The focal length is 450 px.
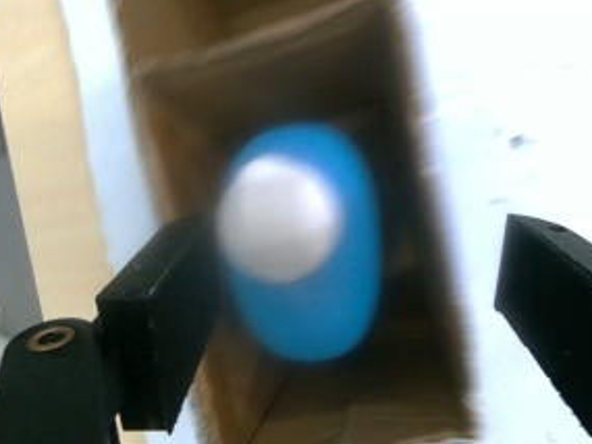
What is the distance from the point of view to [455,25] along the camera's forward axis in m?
0.30

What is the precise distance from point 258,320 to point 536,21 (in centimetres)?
27.6

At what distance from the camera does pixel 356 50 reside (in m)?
0.18

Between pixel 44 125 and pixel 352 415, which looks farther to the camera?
pixel 44 125

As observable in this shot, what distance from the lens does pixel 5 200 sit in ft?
3.72

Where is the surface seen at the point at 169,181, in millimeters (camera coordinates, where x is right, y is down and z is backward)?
(-48, -15, -173)

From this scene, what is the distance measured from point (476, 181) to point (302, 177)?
0.21 metres

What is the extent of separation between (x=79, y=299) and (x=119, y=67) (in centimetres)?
18.6

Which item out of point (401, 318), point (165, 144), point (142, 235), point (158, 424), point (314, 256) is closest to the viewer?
point (158, 424)

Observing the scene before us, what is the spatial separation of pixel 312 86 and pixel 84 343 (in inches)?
6.82

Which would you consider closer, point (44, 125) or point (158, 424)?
point (158, 424)

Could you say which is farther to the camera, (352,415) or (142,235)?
(142,235)

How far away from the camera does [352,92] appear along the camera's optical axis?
24.4 cm

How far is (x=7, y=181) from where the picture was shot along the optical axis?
1.14 meters

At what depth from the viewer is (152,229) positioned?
1.130 feet

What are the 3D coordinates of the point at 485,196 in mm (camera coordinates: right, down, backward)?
(126, -17, -295)

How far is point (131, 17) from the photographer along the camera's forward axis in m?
0.17

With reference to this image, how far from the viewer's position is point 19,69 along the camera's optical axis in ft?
1.26

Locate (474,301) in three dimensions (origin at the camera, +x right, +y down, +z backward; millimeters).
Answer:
(120, 54, -296)

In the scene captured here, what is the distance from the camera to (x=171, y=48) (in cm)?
20.9

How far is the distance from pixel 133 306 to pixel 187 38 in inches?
7.84

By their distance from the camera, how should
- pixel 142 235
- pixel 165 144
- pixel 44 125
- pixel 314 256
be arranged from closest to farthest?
pixel 314 256 → pixel 165 144 → pixel 142 235 → pixel 44 125

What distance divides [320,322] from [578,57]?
26.3 cm
